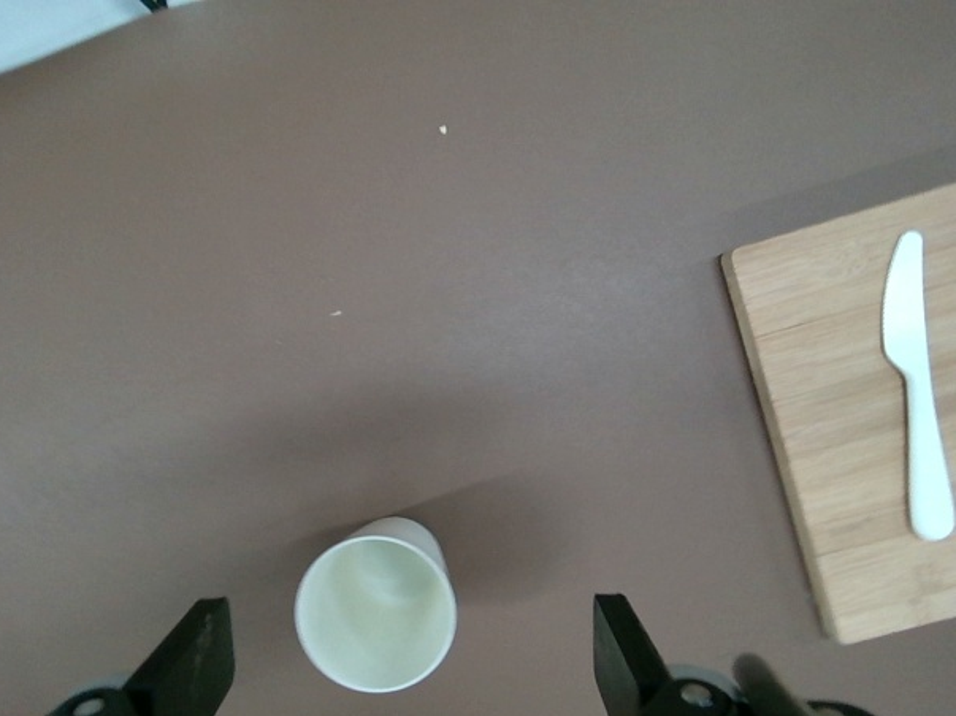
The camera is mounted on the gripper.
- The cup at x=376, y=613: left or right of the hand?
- left
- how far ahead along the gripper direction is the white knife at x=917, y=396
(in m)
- about 0.179 meters
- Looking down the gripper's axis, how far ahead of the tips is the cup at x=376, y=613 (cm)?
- about 18.2 centimeters
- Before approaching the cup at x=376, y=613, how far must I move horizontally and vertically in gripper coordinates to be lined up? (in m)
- 0.031 meters to the left; 0.096 meters down
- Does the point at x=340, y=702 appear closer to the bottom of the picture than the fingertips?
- yes
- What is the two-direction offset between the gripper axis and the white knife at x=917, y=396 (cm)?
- 27.3 centimeters to the right; 3.1 centimeters up
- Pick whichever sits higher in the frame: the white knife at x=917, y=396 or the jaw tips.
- the white knife at x=917, y=396
